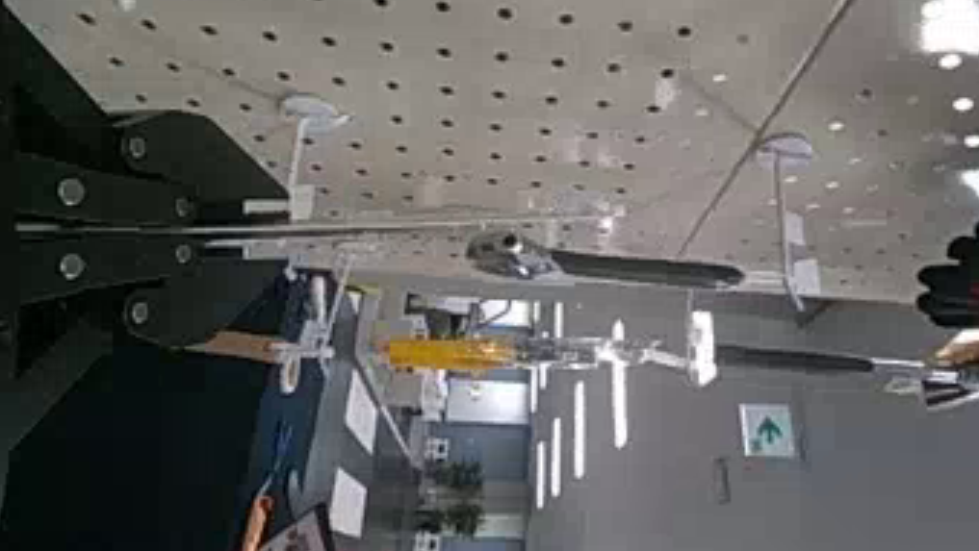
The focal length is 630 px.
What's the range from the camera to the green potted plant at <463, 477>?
Somewhere near 211.3 inches.
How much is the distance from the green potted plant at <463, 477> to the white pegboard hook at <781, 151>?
Just about 215.7 inches.
